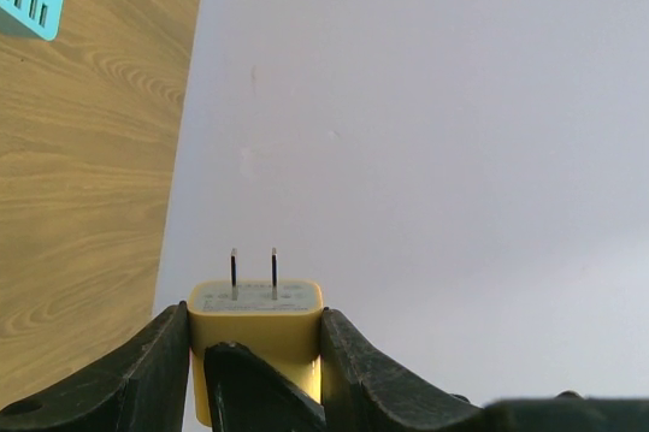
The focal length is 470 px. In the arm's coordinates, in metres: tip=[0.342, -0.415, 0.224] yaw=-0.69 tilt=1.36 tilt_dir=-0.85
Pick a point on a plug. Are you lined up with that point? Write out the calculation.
Plug: pixel (253, 309)
Going straight down, the gripper lands at: (213, 308)
Gap right in the picture ≈ -0.003 m
Gap up in the picture ≈ 0.012 m
Picture right, in the arm's axes = (cos(yaw), sin(yaw)) = (cos(-0.69), sin(-0.69)) = (0.771, -0.637)
Picture up, in the arm's axes = (-sin(yaw), cos(yaw)) = (0.637, 0.771)
Move = gap right * picture right + gap up * picture up = -0.003 * (0.771, -0.637) + 0.012 * (0.637, 0.771) = (0.005, 0.011) m
New position = tip + move = (0.342, -0.415) + (0.005, 0.011) = (0.347, -0.404) m
Length of the move = sqrt(0.005^2 + 0.011^2) = 0.012 m
Lined up (within 0.02 m)? 0.012 < 0.02, so yes
